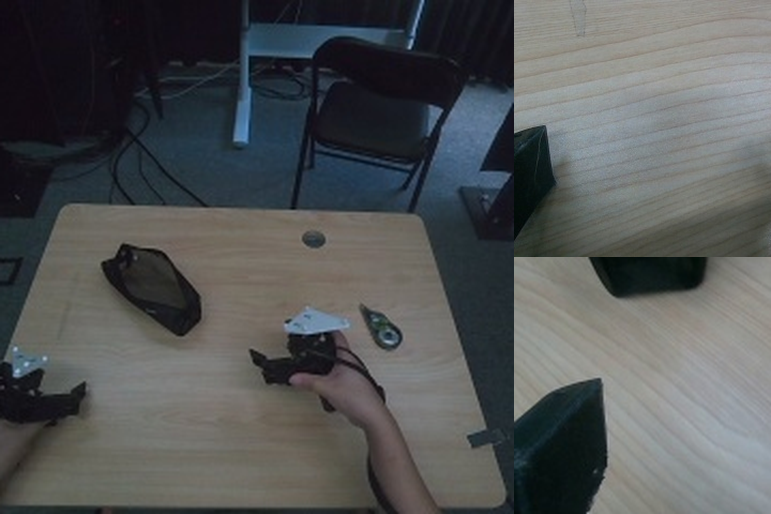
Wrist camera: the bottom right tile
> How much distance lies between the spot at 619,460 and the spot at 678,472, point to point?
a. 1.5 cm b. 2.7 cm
b. 2.7 cm
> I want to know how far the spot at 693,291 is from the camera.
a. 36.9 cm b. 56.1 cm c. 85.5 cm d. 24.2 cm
d. 24.2 cm
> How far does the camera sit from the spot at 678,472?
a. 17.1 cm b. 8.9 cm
a. 17.1 cm
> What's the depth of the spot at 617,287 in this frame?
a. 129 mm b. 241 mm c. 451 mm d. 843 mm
b. 241 mm
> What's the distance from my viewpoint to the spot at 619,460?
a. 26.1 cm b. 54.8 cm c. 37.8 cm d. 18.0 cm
d. 18.0 cm
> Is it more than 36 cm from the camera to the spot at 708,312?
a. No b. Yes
a. No
